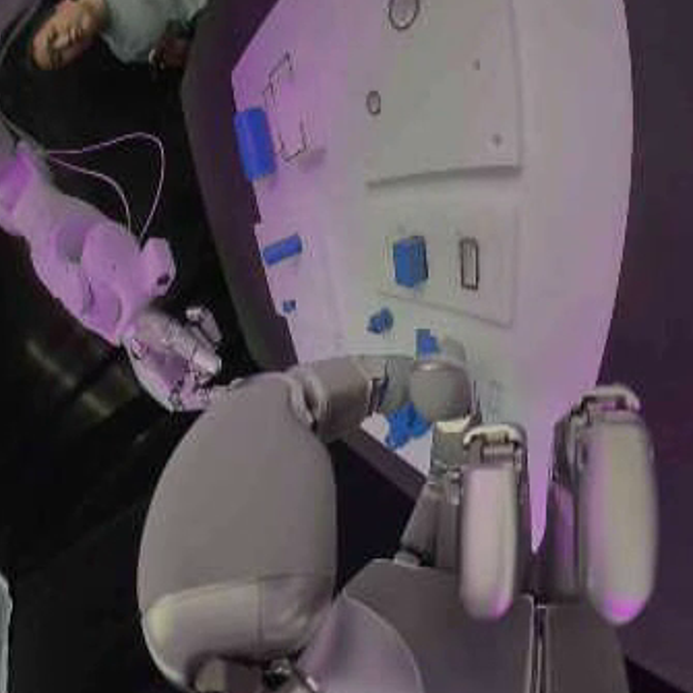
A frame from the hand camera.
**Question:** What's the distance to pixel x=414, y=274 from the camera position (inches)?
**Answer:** 6.7

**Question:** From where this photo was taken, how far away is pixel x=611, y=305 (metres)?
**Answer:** 0.098

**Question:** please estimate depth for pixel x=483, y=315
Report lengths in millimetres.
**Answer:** 155

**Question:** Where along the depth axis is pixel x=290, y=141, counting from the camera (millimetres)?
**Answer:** 224

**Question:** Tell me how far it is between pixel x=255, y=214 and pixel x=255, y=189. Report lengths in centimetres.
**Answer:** 4.4

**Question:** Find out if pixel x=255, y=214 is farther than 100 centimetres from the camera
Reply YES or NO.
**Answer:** NO

